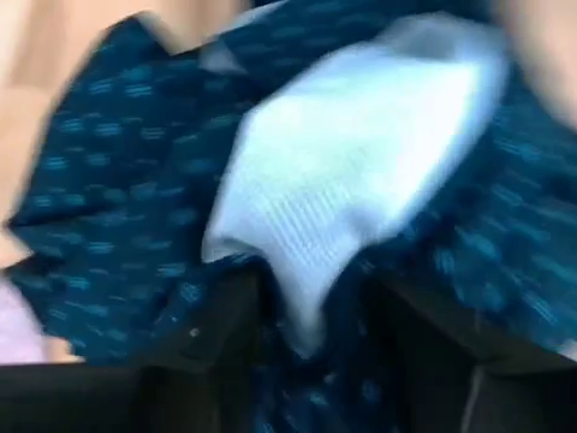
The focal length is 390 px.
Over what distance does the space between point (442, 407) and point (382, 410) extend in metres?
0.02

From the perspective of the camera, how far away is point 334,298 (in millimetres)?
99

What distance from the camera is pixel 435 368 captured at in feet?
0.24

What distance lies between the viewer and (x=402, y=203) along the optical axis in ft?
0.34

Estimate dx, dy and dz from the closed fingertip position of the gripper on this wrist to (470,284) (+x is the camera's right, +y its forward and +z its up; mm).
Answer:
(43, 6, -1)

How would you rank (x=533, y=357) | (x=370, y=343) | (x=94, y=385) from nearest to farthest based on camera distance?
(x=94, y=385)
(x=533, y=357)
(x=370, y=343)

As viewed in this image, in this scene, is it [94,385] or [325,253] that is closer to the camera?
[94,385]

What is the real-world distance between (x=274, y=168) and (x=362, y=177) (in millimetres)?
23

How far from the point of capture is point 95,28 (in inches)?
9.31

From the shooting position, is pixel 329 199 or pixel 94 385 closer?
pixel 94 385

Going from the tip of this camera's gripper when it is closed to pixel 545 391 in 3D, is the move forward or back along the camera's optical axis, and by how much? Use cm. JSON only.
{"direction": "back", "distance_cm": 6.1}

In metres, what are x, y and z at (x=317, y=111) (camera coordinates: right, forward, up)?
(0.008, 0.105, 0.028)

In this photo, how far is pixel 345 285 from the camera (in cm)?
10.0

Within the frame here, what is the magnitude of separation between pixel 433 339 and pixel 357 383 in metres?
0.03

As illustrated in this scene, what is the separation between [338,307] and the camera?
0.10m

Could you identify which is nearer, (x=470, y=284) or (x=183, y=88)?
(x=470, y=284)

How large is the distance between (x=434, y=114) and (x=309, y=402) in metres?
0.08

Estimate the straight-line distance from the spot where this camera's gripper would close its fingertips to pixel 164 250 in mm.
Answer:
67

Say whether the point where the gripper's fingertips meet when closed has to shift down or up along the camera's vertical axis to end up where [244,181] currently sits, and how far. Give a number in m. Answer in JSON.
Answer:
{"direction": "up", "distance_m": 0.028}

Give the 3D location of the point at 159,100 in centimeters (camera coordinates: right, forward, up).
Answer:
(-5.5, 16.6, 5.0)

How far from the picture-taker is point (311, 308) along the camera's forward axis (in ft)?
0.32

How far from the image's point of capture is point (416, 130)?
0.11 meters

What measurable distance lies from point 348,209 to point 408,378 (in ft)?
0.14

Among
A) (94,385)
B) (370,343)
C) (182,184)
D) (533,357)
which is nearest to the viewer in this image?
(94,385)

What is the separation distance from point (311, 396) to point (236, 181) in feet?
0.19

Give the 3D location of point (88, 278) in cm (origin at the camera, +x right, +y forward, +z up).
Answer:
(-8.0, 15.4, -2.5)

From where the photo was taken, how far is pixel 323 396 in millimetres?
96
